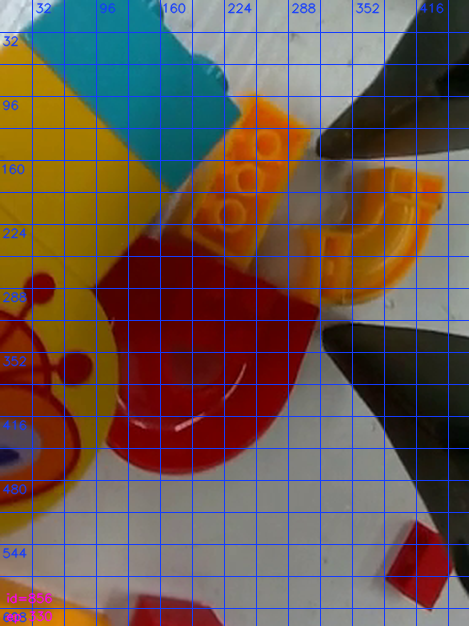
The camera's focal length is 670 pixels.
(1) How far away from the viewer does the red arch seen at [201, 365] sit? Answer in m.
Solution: 0.131 meters
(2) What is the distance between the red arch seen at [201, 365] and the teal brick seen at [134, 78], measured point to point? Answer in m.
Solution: 0.057 meters
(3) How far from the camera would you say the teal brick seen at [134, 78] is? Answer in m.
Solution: 0.096 meters
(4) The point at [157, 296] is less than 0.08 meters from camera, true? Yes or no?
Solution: No
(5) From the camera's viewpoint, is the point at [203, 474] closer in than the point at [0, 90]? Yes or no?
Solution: No
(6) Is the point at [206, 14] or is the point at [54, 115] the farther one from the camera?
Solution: The point at [206, 14]
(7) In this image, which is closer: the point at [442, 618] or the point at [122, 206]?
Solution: The point at [122, 206]
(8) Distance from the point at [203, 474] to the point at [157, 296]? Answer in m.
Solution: 0.044 meters
